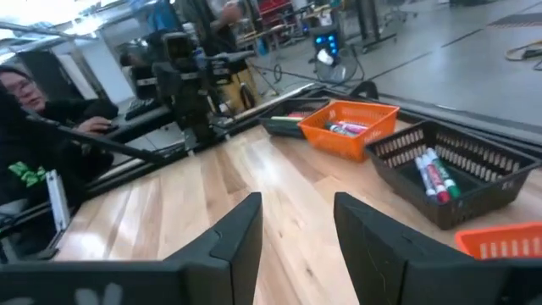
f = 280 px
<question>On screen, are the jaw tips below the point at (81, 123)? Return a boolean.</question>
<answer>True.</answer>
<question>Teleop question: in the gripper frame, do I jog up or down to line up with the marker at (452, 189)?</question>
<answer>In the gripper frame, the vertical direction toward the marker at (452, 189) is down.</answer>
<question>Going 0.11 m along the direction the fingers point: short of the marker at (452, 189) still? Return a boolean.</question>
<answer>True</answer>
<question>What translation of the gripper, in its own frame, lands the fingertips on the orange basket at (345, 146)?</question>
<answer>Go 0.109 m right, 0.093 m down and 0.332 m forward.</answer>
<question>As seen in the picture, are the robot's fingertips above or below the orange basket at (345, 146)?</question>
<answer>The robot's fingertips appear below the orange basket at (345, 146) in the picture.</answer>
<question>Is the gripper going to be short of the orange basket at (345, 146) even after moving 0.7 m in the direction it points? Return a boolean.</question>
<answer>False</answer>
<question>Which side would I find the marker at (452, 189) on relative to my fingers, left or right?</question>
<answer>That's right.</answer>
